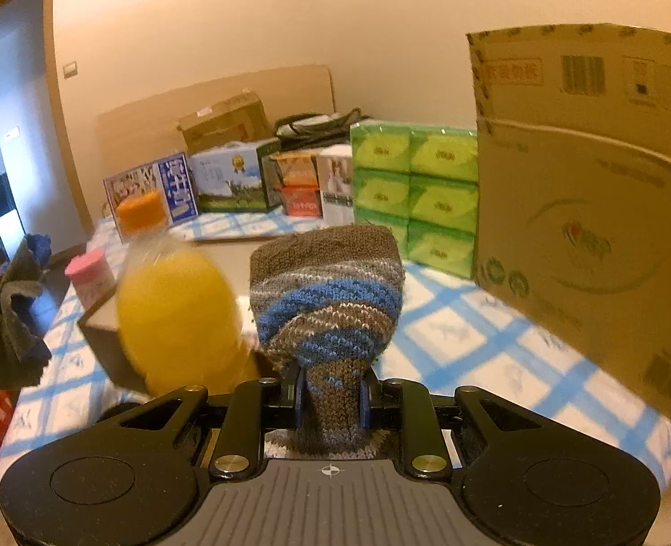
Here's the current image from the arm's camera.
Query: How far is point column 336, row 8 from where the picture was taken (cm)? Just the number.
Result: 143.1
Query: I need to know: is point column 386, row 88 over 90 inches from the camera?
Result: no
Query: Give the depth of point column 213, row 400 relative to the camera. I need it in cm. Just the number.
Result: 9.4
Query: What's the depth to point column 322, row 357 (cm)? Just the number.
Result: 12.2
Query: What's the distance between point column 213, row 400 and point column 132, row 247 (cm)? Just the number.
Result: 14.2
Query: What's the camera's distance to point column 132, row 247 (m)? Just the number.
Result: 0.187
